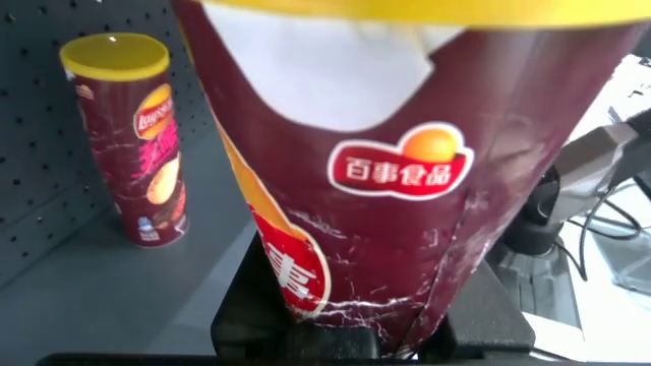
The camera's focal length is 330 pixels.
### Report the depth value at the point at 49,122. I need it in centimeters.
Its depth is about 28.1 cm.

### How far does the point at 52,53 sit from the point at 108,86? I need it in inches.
Approximately 3.0 in.

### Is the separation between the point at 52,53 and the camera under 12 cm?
No

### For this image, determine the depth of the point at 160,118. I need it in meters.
0.275 m or so.

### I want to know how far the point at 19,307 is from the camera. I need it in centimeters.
28.8 cm or so.

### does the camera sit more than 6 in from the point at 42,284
Yes

